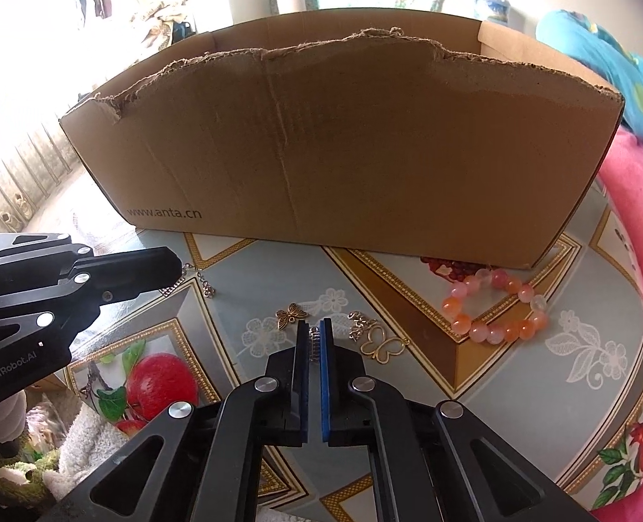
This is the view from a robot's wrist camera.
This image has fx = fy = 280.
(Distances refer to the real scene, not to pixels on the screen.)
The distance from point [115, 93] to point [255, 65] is 144 millimeters.
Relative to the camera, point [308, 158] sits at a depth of 119 millimeters.
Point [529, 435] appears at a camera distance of 91 millimeters.
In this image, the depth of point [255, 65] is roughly 83 millimeters.
